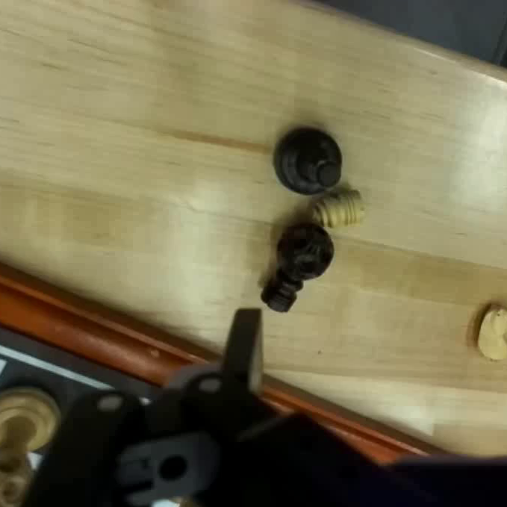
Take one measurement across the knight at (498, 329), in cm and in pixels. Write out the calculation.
True size ≈ 3.0 cm
Endpoints: (488, 357), (506, 309)
Size in the image = √((506 - 488)² + (357 - 309)²) = 51 px
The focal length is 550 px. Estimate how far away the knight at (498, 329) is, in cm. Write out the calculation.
Distance = focal length · true size / size in the image = 550 · 3.0 / 51 = 32.4 cm
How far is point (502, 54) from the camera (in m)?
1.100
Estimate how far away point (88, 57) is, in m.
0.216
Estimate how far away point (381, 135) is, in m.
0.259
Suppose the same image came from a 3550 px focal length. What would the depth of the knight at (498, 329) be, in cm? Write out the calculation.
Distance = focal length · true size / size in the image = 3550 · 3.0 / 51 = 208.8 cm
